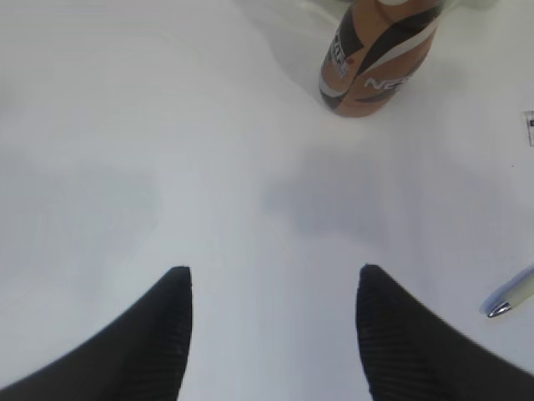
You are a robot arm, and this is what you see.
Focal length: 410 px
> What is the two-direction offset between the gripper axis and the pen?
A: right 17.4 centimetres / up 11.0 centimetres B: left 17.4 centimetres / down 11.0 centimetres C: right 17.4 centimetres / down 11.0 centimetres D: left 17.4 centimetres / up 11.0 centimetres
C: right 17.4 centimetres / down 11.0 centimetres
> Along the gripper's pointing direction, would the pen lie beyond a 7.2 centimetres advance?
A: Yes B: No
A: Yes
